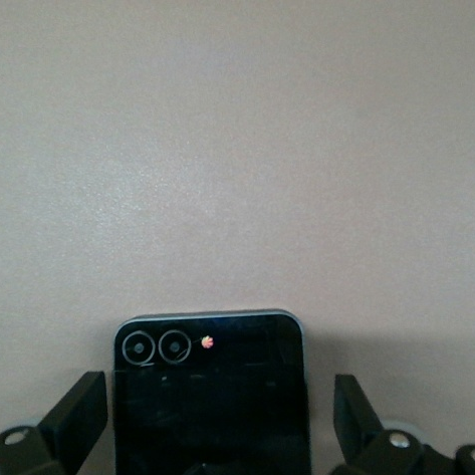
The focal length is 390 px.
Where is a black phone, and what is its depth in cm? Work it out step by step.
Position in the image: (210, 386)
Opposite edges: (114, 402), (306, 395)
Size in pixels = √((306 - 114)² + (402 - 395)²) = 192 px
Physical size ≈ 7.5 cm
Distance from the camera = focal length × physical size / size in pixels = 390 × 7.5 / 192 = 15.2 cm
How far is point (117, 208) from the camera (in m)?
0.166
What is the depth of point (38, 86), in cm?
17.1
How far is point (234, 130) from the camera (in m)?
0.172
